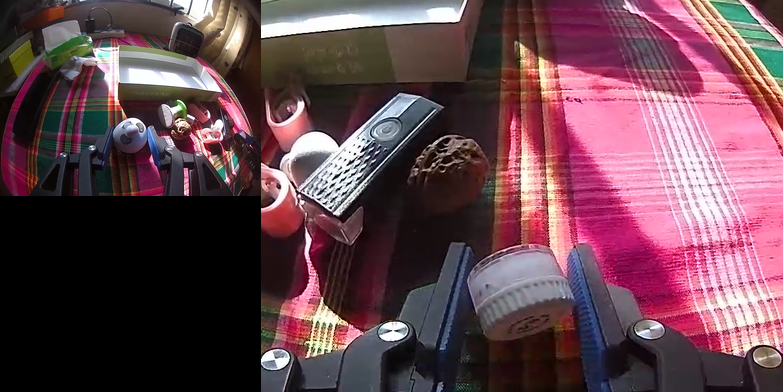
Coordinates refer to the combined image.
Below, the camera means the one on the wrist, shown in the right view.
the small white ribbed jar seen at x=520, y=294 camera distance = 3.8 in.
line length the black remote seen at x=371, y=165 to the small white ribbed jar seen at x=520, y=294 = 2.8 in.
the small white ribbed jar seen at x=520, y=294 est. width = 1.0 in.
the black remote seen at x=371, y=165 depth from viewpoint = 5.3 in.
